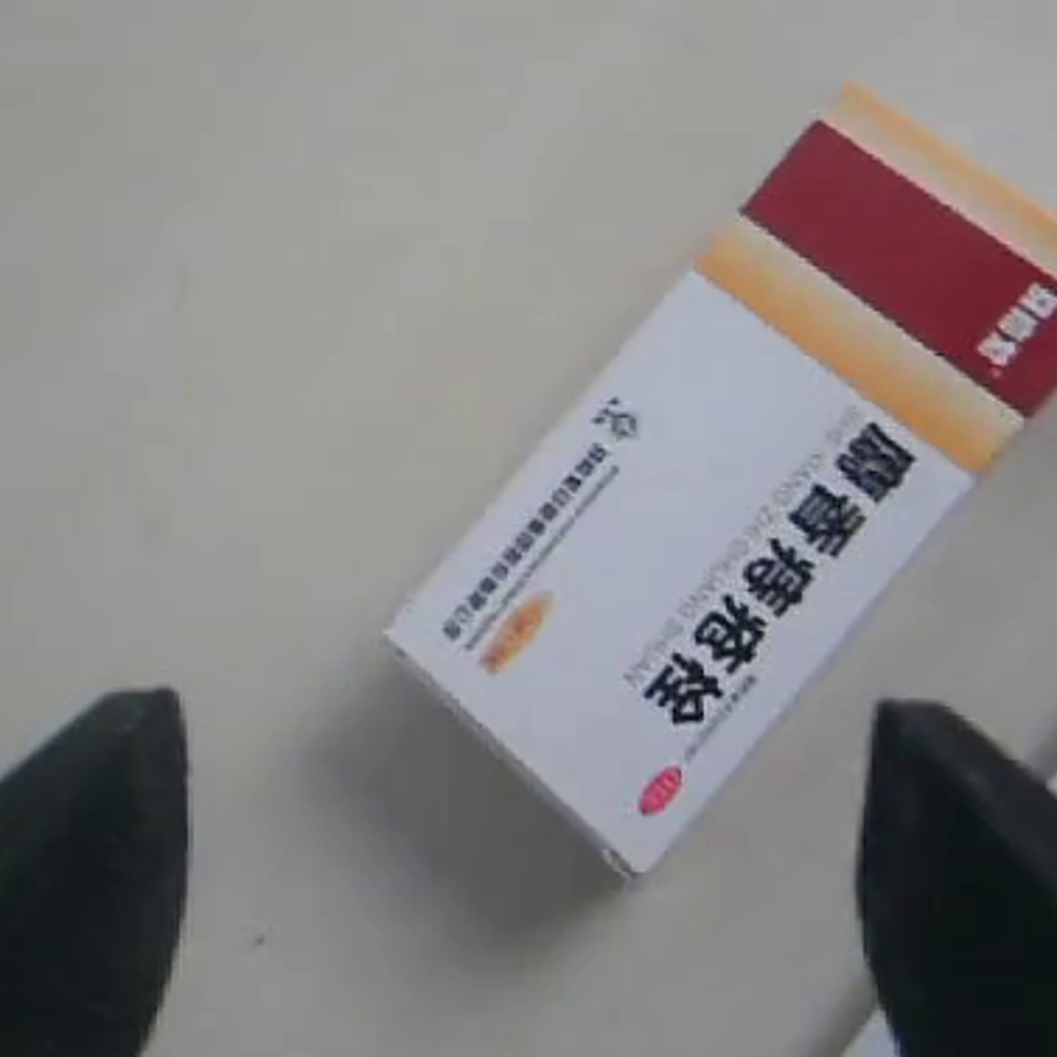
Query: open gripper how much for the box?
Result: 0.059 metres.
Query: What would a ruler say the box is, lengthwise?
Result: 0.123 metres.
